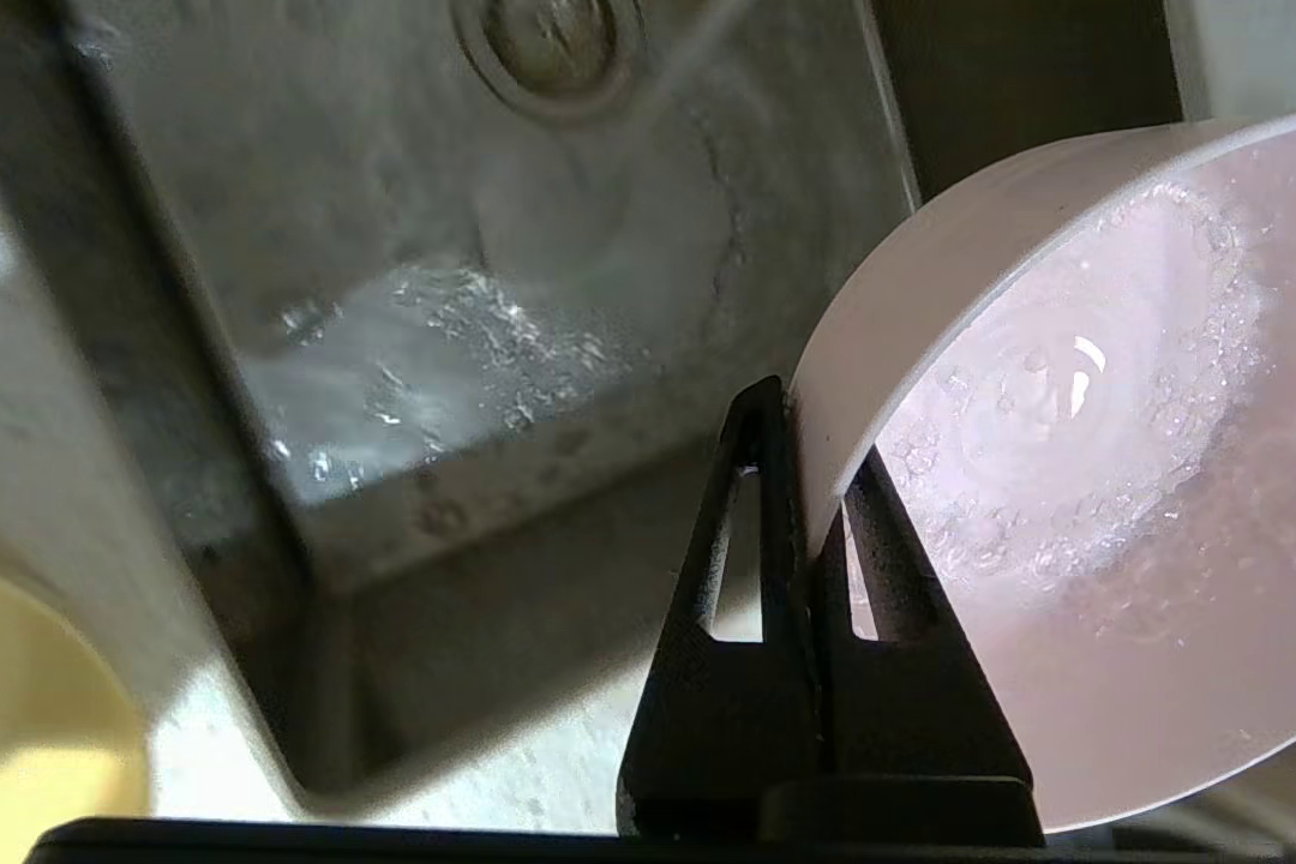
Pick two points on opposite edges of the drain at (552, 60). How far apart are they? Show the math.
True size ≈ 10.2 cm
Endpoints: (471, 60), (633, 60)
Apparent size = 633 - 471 = 162 px
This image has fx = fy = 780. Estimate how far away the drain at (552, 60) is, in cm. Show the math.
Distance = focal length × true size / apparent size = 780 × 10.2 / 162 = 49.1 cm
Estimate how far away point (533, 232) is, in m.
0.478
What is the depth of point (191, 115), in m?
0.395
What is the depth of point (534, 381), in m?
0.478
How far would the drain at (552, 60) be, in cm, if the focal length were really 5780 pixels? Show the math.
Distance = focal length × true size / apparent size = 5780 × 10.2 / 162 = 363.9 cm
